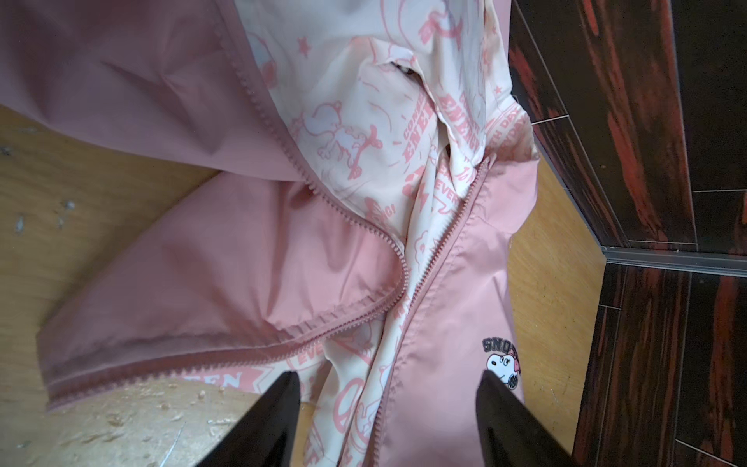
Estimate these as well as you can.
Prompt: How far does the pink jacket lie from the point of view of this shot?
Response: 15.8cm

